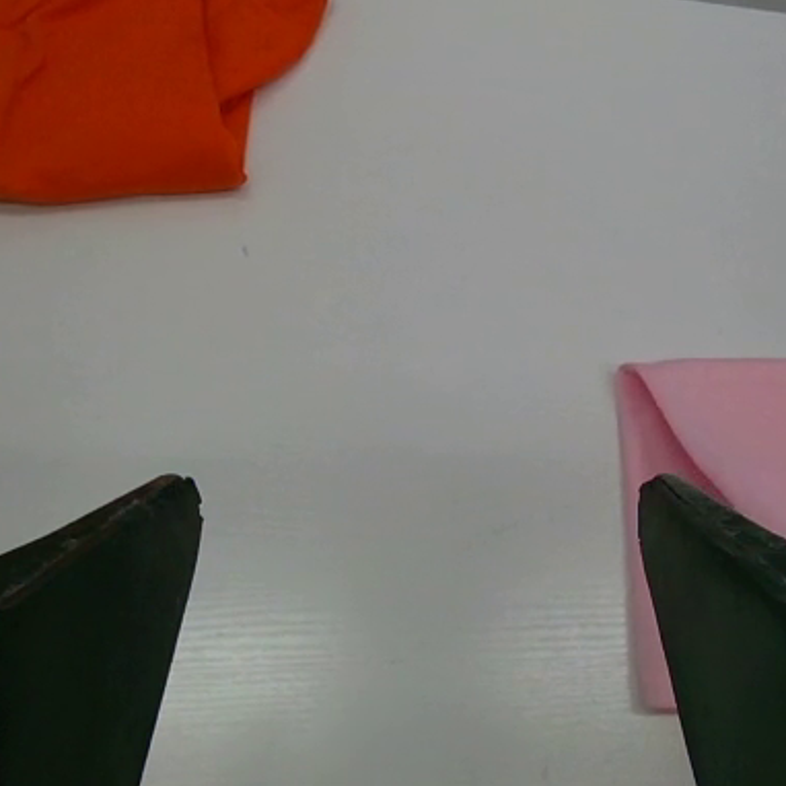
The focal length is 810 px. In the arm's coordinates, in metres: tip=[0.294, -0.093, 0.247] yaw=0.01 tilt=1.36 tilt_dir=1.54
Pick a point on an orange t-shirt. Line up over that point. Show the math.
Orange t-shirt: pixel (31, 52)
Spot straight below the gripper: (353, 676)
Offset right in the picture ≈ -0.189 m
Offset up in the picture ≈ 0.309 m
Picture right, in the arm's axes = (cos(yaw), sin(yaw)) = (cos(0.01), sin(0.01)) = (1.000, 0.010)
Picture up, in the arm's axes = (-sin(yaw), cos(yaw)) = (-0.010, 1.000)
Move = offset right × picture right + offset up × picture up = -0.189 × (1.000, 0.010) + 0.309 × (-0.010, 1.000) = (-0.192, 0.307) m
Goal = tip + move = (0.294, -0.093) + (-0.192, 0.307) = (0.102, 0.214) m
Length of the move = √((-0.192)² + 0.307²) = 0.362 m
Lined up already (within 0.02 m)? 0.362 ≥ 0.02, so no
